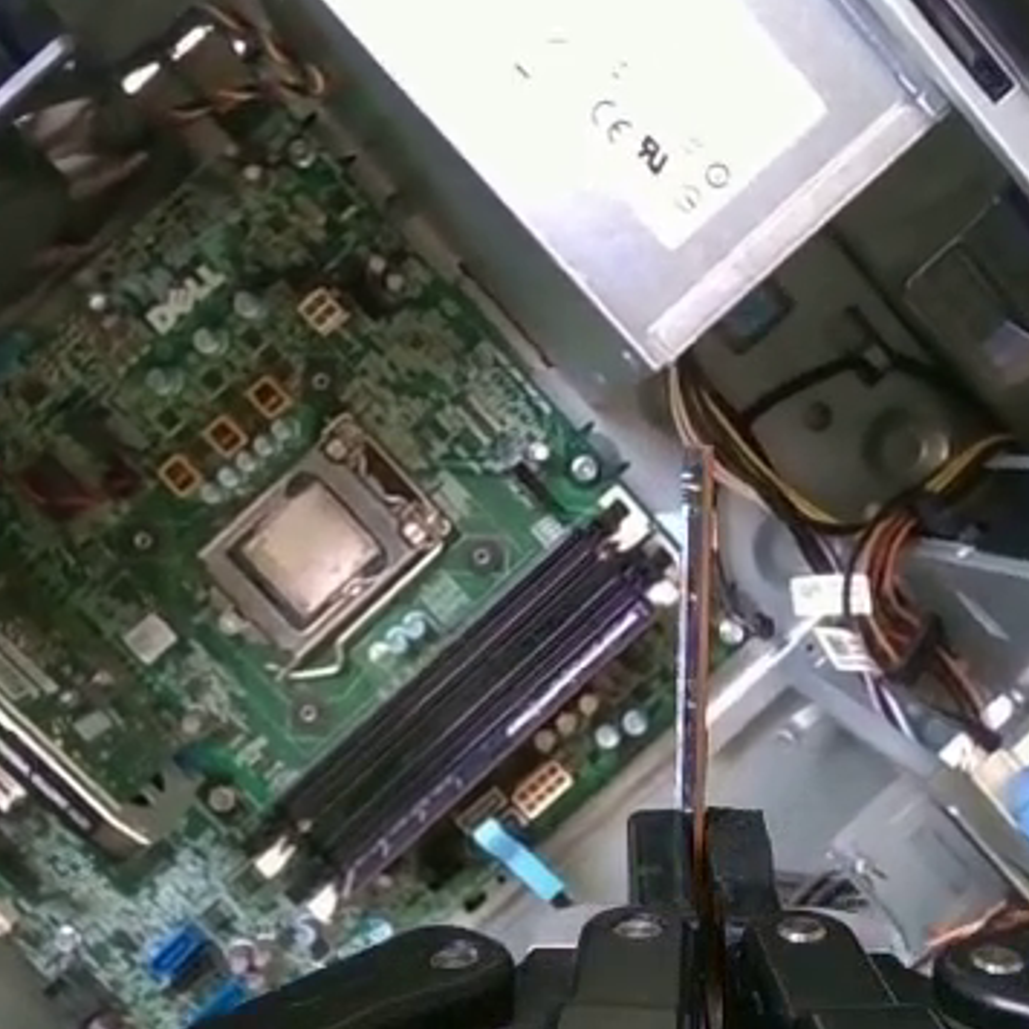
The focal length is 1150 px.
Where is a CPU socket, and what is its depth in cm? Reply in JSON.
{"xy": [345, 530], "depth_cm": 36.1}
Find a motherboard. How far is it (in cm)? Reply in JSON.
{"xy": [229, 622], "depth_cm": 36.1}
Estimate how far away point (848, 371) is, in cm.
38.8
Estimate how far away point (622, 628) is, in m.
0.35
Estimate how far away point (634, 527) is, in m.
0.36
